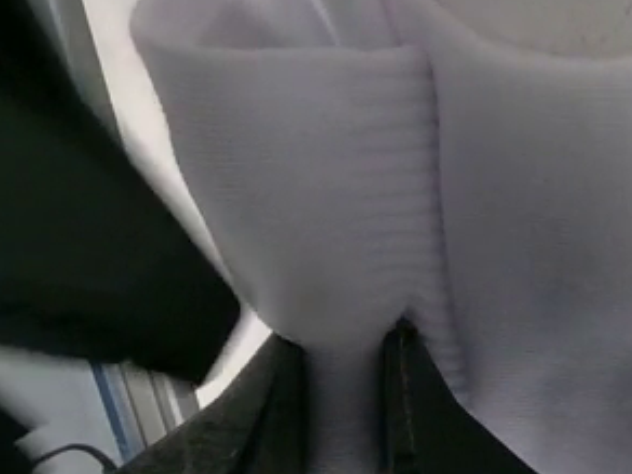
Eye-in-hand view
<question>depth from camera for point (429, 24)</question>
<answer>roughly 13.0 cm</answer>
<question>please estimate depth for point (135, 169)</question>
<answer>roughly 8.9 cm</answer>
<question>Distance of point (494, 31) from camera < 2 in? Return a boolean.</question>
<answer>false</answer>
